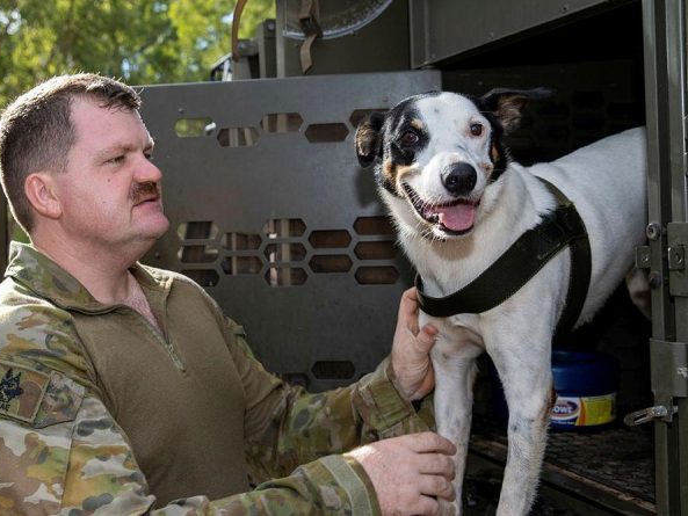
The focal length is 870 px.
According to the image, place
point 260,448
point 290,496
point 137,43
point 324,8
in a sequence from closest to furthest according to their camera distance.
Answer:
point 290,496
point 260,448
point 324,8
point 137,43

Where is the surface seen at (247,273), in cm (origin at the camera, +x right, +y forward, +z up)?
(-31, 279, -5)

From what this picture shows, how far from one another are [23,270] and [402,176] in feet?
3.31

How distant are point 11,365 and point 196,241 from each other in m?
1.22

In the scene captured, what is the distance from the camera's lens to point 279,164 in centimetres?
268

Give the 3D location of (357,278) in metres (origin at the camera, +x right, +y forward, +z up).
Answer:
(0.04, 2.77, -0.07)

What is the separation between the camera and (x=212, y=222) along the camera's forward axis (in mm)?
2736

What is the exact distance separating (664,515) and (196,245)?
1589 millimetres

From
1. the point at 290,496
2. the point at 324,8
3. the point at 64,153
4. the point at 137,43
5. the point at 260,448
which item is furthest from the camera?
the point at 137,43

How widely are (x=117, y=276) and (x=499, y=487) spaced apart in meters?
1.34

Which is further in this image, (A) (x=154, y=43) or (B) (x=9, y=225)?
(A) (x=154, y=43)

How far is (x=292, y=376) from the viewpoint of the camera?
2.82m

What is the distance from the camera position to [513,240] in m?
2.30

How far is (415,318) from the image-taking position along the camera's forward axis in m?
2.41

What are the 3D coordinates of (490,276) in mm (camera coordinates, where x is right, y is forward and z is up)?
(371, 2228, -47)

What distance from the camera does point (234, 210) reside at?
2712mm

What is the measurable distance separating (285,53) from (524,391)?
149 centimetres

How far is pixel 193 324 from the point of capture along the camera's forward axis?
2203 millimetres

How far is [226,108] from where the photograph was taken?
2.69m

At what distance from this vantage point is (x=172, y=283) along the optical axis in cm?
229

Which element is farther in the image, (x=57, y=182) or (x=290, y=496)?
(x=57, y=182)

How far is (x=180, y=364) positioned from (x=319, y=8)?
156 cm
